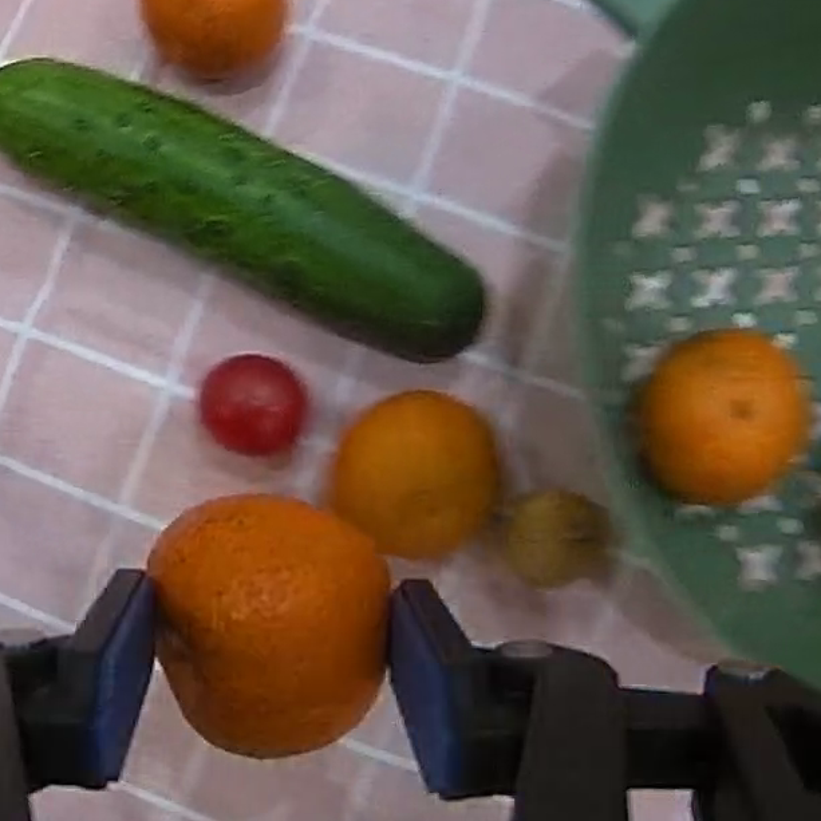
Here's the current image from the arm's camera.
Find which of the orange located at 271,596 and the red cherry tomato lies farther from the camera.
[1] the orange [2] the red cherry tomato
2
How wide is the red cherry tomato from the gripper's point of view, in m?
0.03 m
